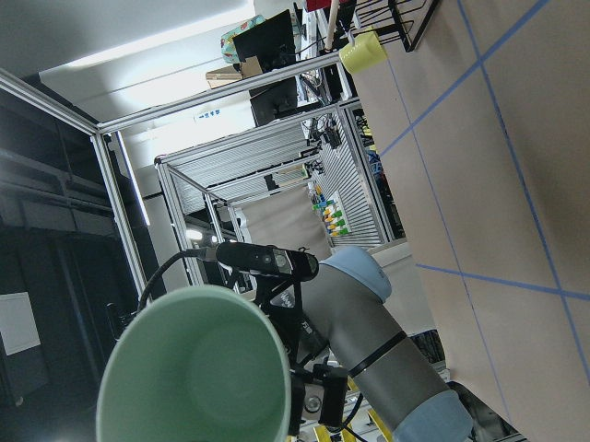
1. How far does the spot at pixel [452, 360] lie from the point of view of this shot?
1437 millimetres
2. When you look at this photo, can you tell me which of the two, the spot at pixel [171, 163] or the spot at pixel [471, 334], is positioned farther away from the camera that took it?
the spot at pixel [171, 163]
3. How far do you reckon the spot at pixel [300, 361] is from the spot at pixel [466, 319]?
888 millimetres
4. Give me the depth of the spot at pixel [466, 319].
1168 millimetres
